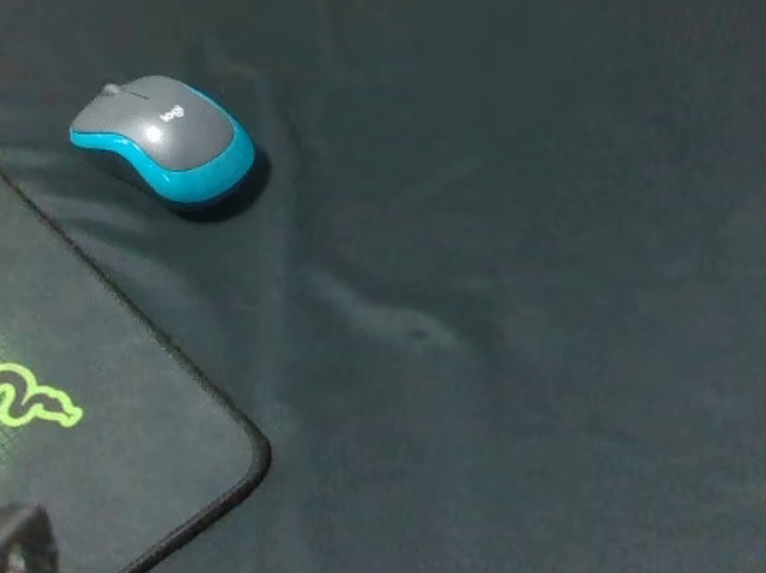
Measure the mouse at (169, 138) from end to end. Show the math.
Actual size ≈ 8.1 cm
Opposite edges: (100, 93), (239, 185)
Size in pixels = √((239 − 100)² + (185 − 93)²) = 167 px
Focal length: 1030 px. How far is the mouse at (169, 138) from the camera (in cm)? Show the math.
Depth = focal length × actual size ÷ size in pixels = 1030 × 8.1 ÷ 167 = 50.0 cm
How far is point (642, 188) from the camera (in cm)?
49.0
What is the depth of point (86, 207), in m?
0.494
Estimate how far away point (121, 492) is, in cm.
39.3
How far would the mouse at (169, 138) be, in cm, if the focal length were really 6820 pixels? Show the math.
Depth = focal length × actual size ÷ size in pixels = 6820 × 8.1 ÷ 167 = 330.8 cm
